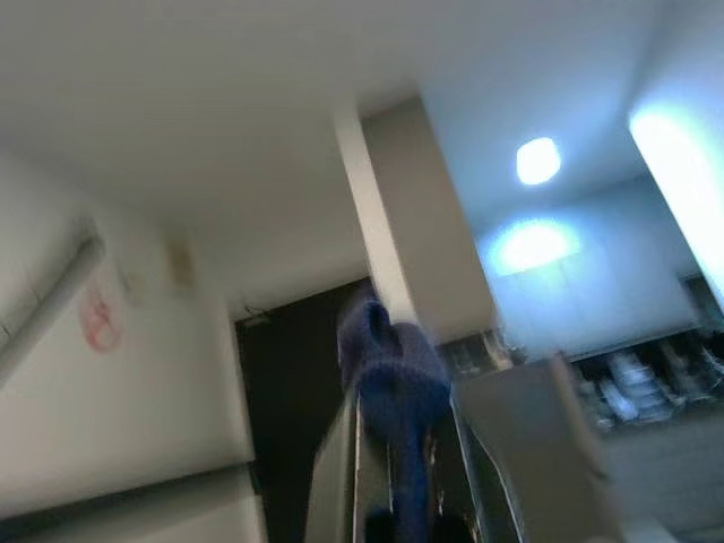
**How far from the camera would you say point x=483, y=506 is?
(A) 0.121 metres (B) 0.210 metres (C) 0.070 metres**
C

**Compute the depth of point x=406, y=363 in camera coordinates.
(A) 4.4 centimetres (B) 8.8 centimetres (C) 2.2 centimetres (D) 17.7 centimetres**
B

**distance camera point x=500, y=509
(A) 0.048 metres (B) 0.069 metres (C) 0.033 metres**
B

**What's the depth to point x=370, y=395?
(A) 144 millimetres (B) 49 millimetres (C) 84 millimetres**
C

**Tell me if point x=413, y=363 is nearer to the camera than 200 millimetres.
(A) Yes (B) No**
A

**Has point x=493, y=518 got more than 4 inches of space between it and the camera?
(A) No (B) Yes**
A

